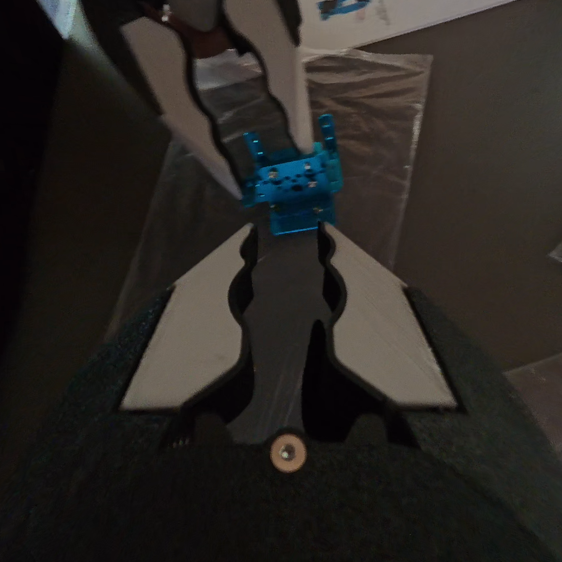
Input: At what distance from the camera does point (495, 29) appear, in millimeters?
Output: About 196 mm
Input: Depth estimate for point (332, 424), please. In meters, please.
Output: About 0.181 m
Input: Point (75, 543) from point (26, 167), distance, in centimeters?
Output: About 28.4 cm
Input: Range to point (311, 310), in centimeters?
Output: About 19.4 cm
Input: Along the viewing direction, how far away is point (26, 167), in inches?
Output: About 9.4 in
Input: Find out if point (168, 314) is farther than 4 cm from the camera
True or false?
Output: True
